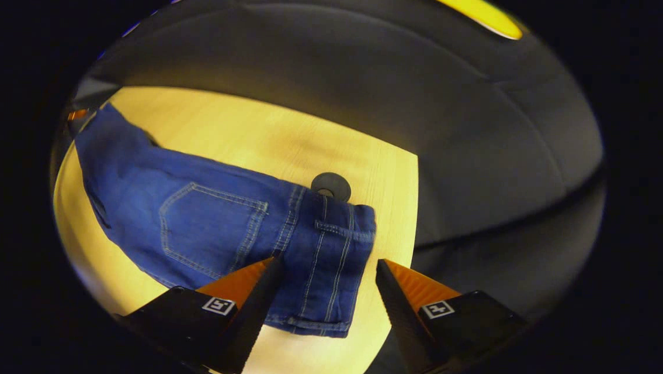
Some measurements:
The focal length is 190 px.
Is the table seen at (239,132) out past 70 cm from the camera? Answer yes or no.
No.
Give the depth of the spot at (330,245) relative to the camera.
22.0 cm.
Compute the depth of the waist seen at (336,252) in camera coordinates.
21.9 cm.
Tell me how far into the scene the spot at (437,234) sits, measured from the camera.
38.0 cm.
